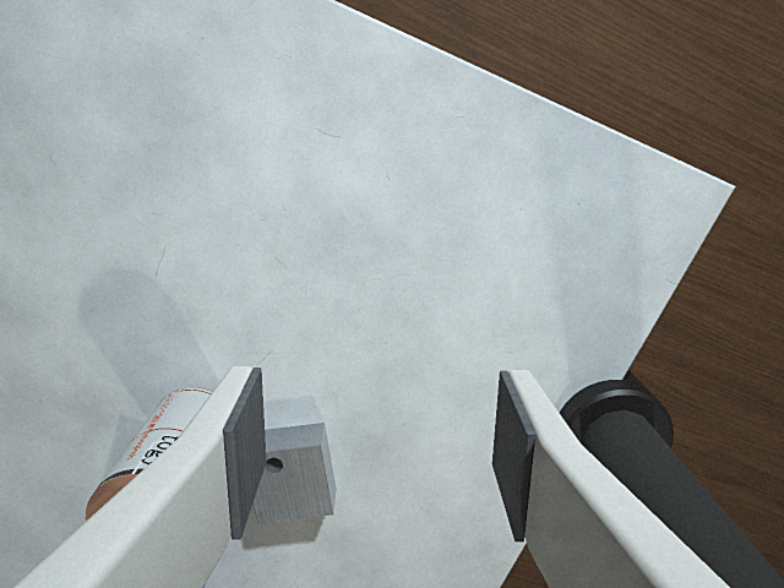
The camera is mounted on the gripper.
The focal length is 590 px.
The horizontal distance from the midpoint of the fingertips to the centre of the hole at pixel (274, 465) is 0.22 m.
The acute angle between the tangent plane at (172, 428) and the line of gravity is 0°.
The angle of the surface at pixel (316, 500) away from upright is 90°.
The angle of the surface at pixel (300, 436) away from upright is 0°.
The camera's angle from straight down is 18°.
